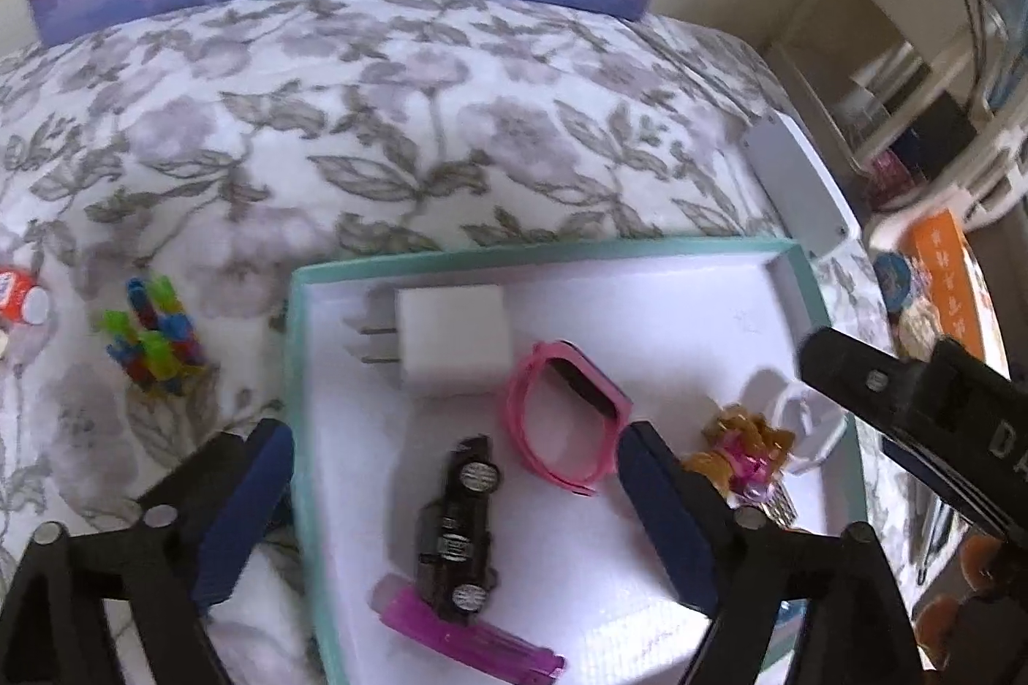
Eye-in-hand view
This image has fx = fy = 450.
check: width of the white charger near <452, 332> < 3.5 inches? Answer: Yes.
